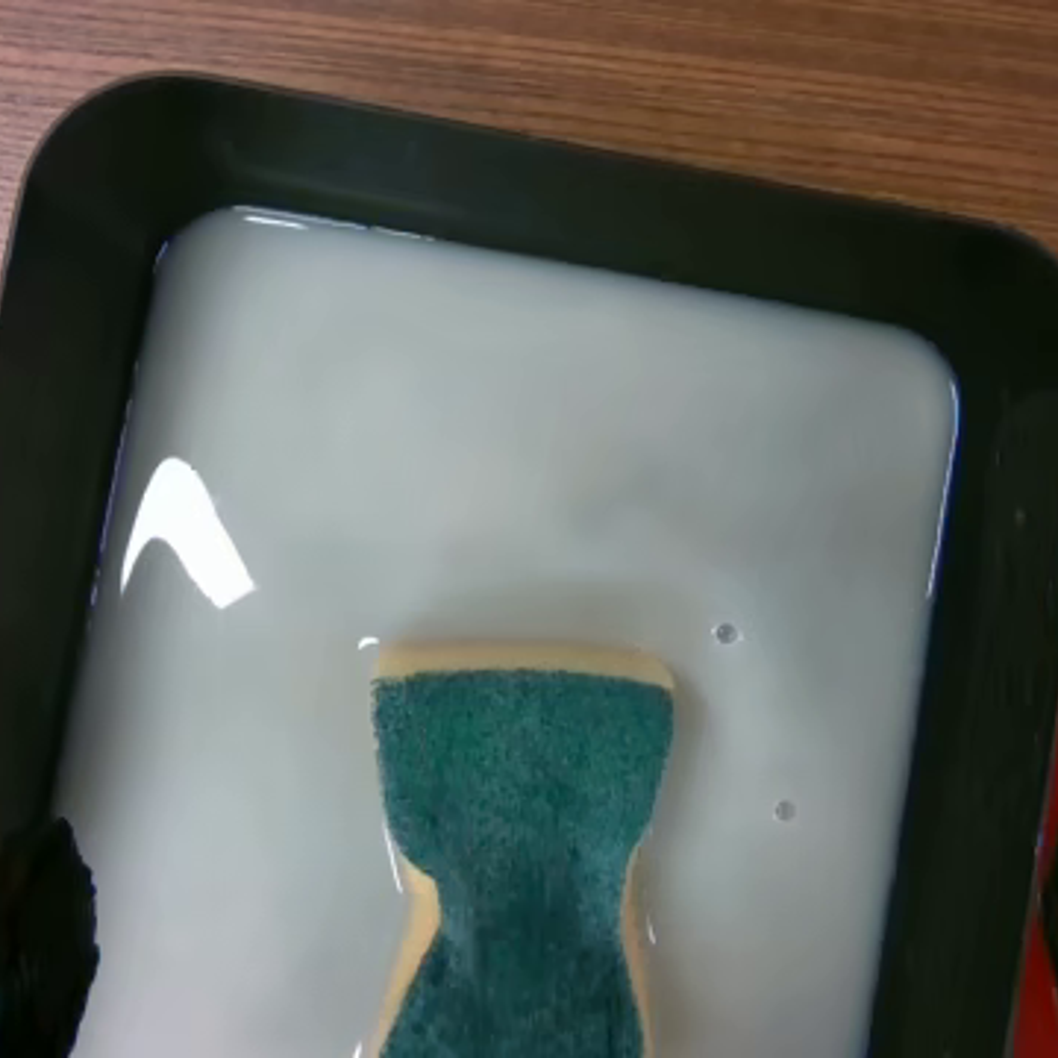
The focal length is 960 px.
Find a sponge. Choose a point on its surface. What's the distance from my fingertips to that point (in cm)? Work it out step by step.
Where the fingertips would meet: at (560, 869), depth ≈ 9.5 cm
Sponge: at (524, 730), depth ≈ 16.9 cm
Ahead = object depth - fingertip depth = 16.9 - 9.5 = 7.4 cm
Right of the fingertips ≈ -0.7 cm
Down from the fingertips ≈ 0.2 cm
Total distance = sqrt(ahead^2 + right^2 + down^2) = sqrt(7.4^2 + (-0.7)^2 + 0.2^2) = 7.4 cm
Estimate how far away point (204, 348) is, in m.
0.196
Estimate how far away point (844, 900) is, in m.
0.197
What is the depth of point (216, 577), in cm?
19.5
